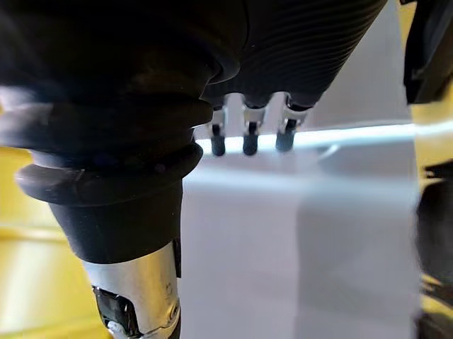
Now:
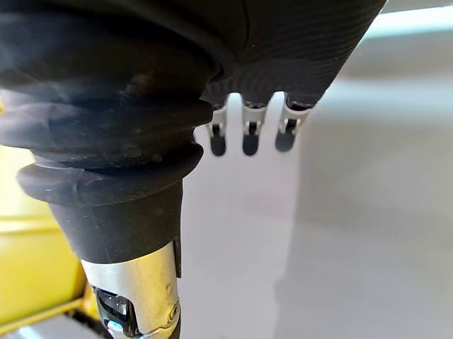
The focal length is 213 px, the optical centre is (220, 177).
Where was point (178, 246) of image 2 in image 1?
on the gripper
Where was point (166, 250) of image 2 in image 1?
on the gripper
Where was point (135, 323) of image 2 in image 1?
on the gripper
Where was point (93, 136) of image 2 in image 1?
on the gripper
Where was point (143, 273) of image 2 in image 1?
moved
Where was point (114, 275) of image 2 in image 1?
moved
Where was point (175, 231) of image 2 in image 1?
on the gripper
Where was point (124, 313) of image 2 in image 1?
moved
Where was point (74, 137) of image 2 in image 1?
on the gripper
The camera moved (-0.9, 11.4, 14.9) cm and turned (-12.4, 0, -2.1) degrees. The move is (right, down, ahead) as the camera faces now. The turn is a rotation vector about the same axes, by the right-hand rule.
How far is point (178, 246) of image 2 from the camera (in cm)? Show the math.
Same point in image 1: it moves with the camera, so can't triangulate
Depth ≈ 10.3 cm
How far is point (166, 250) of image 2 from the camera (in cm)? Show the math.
Same point in image 1: it moves with the camera, so can't triangulate
Depth ≈ 9.6 cm
